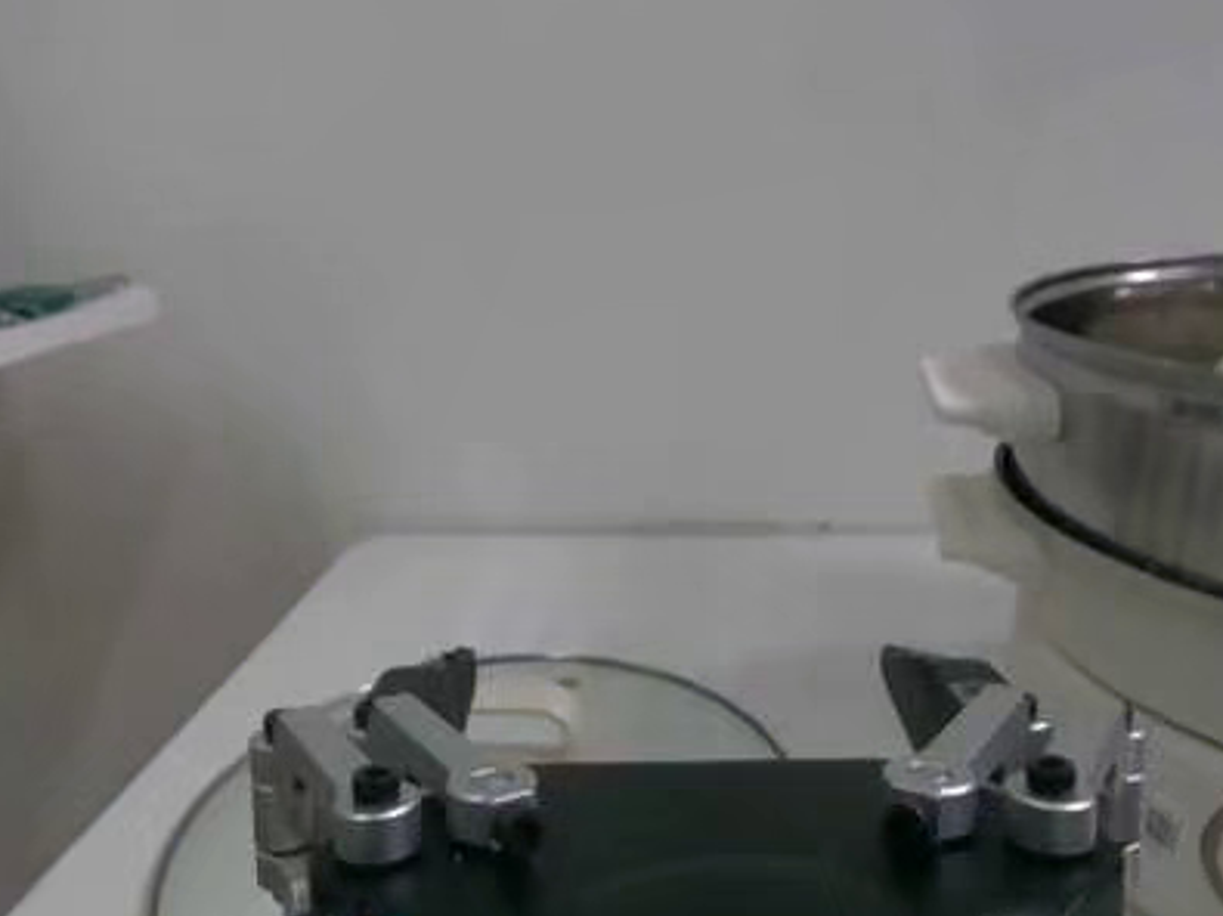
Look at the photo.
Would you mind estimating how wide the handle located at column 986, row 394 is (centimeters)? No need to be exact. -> about 5 cm
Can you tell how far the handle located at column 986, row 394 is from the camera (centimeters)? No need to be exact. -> about 38 cm
